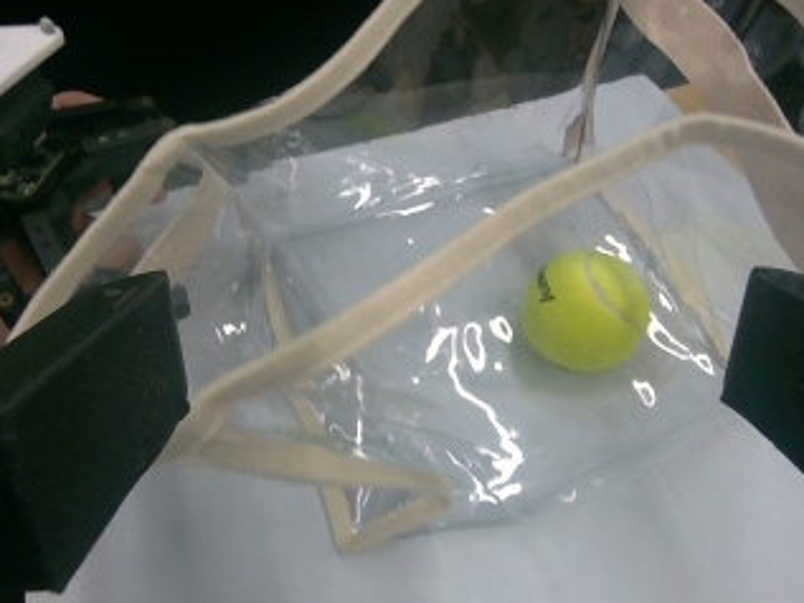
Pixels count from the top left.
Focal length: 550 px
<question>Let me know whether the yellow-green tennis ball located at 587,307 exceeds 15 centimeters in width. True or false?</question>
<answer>False.</answer>
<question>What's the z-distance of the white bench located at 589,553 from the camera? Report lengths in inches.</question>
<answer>The camera is 10.6 inches from the white bench located at 589,553.</answer>
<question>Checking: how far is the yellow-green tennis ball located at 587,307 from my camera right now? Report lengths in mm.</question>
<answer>285 millimeters, roughly.</answer>
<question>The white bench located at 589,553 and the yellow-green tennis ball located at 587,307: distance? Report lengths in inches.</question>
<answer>Straight line: 4.8 inches.</answer>
